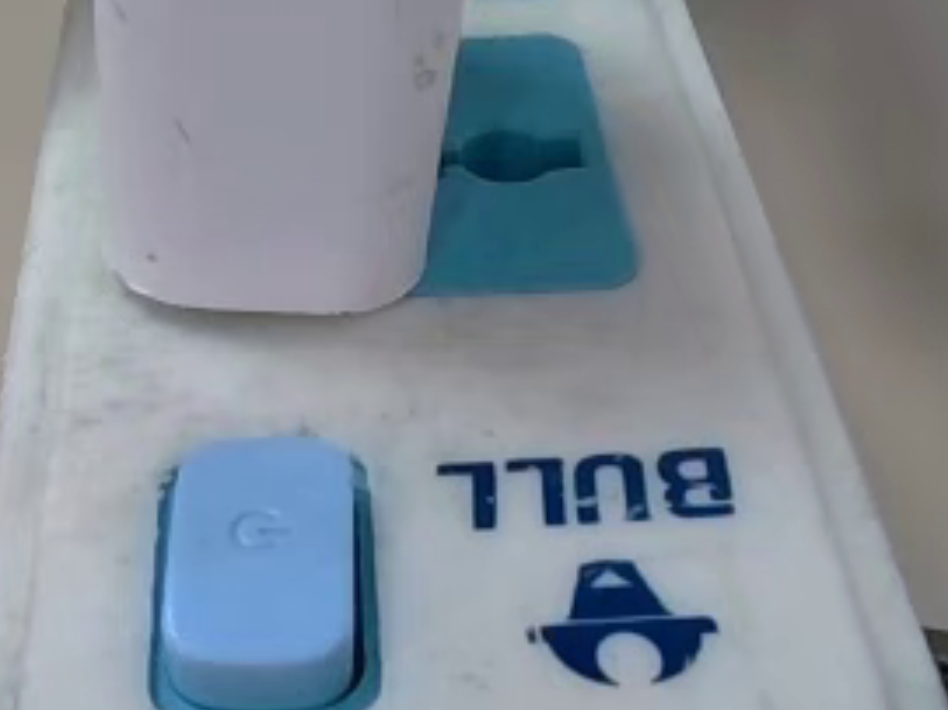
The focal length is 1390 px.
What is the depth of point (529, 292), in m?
0.095
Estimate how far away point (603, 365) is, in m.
0.090
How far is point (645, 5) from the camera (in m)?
0.119
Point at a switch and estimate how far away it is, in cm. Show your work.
Location: (260, 522)
Endpoints: (162, 575), (355, 575)
Span in the image = 355 − 162 = 193 px
Real span ≈ 1.1 cm
Distance = focal length × real span ÷ span in the image = 1390 × 1.1 ÷ 193 = 7.9 cm
